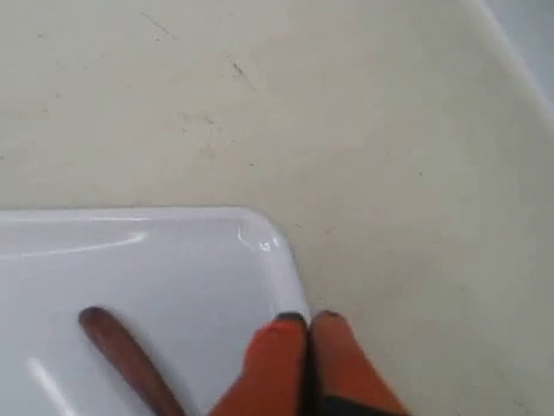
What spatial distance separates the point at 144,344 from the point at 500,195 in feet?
1.298

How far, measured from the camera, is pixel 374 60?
20.57 inches

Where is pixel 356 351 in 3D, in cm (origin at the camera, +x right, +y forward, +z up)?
(1.3, 9.9, -2.4)

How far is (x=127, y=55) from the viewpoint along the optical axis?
35.7cm

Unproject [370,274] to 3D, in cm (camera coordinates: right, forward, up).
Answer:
(6.4, 40.4, -4.6)

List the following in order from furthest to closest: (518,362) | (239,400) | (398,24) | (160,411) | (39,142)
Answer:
(398,24), (518,362), (39,142), (160,411), (239,400)

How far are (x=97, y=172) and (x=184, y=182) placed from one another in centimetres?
5.0

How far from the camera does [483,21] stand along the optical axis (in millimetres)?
709

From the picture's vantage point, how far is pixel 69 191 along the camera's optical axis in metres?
0.297

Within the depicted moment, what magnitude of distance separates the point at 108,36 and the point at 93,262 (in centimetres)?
14.4

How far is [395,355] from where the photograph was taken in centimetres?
38.7

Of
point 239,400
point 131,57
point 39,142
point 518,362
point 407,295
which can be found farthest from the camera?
point 518,362

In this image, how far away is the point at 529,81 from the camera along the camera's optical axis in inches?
27.75

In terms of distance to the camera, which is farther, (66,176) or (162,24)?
(162,24)

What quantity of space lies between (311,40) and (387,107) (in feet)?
0.286

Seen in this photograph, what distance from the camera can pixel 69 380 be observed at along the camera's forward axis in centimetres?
25.9

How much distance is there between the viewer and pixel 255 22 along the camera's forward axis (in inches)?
17.47

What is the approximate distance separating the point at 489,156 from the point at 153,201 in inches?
14.99

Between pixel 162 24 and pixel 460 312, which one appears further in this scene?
pixel 460 312

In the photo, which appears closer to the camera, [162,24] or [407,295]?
[162,24]

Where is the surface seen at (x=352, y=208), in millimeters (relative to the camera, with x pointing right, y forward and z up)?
(54, 422, 0)

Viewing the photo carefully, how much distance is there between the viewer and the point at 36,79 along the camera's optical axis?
31.3cm

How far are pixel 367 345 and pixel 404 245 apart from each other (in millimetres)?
95
